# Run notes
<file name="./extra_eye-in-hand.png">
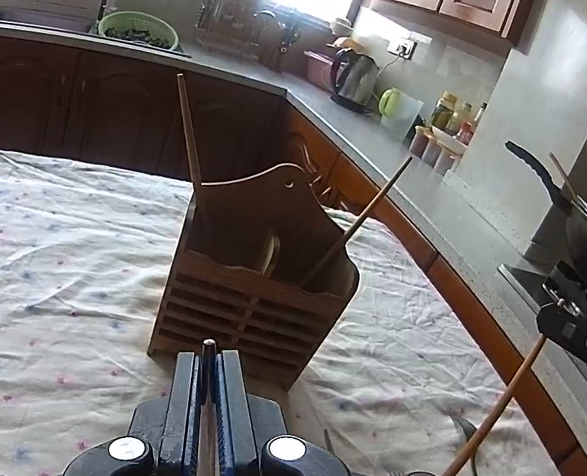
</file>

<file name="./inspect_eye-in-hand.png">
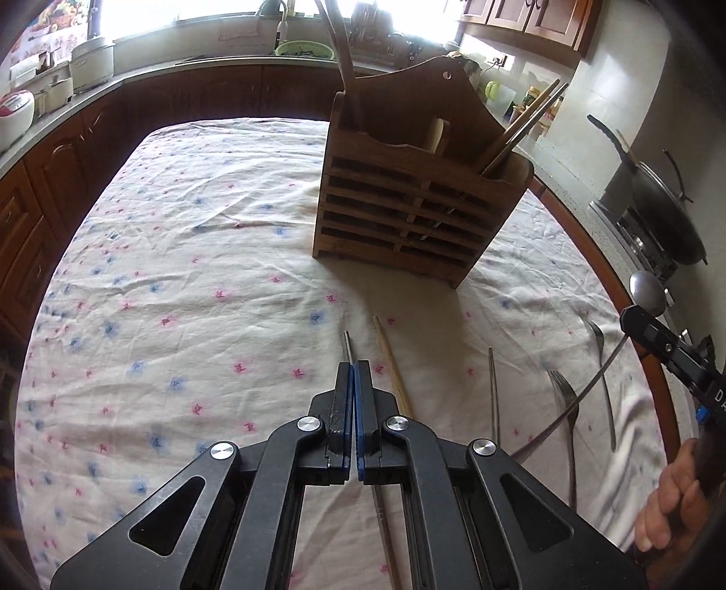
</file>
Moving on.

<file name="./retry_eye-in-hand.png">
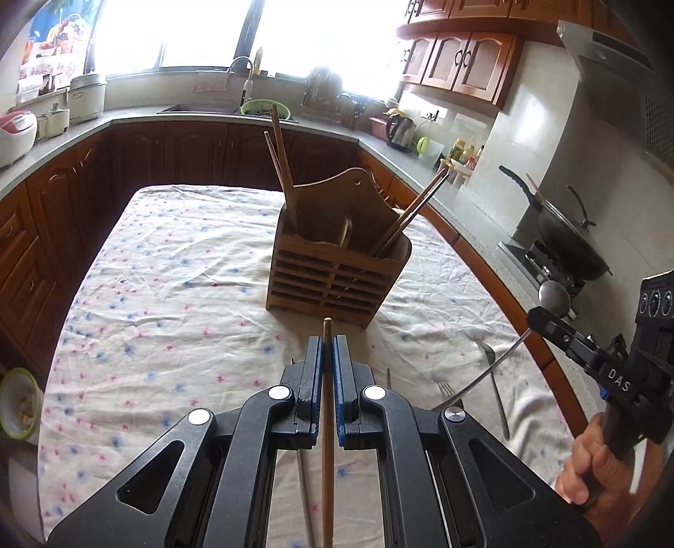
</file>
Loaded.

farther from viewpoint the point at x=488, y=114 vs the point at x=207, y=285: the point at x=488, y=114
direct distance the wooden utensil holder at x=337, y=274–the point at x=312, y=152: 1.22 m
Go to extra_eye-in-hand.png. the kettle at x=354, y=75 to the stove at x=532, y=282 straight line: 1.12 m
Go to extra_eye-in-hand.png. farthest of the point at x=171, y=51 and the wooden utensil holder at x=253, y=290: the point at x=171, y=51
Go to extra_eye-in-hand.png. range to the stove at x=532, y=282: 0.79 m
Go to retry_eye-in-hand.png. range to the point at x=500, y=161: 0.81 m
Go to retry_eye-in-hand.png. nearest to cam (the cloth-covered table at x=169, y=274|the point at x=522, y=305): the cloth-covered table at x=169, y=274
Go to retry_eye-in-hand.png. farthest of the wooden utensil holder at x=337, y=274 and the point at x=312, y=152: the point at x=312, y=152
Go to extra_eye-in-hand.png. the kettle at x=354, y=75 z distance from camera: 1.63 m
